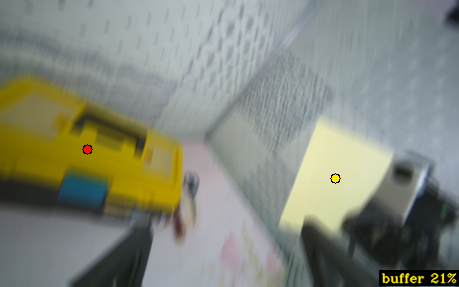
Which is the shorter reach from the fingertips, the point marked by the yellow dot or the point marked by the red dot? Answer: The point marked by the yellow dot
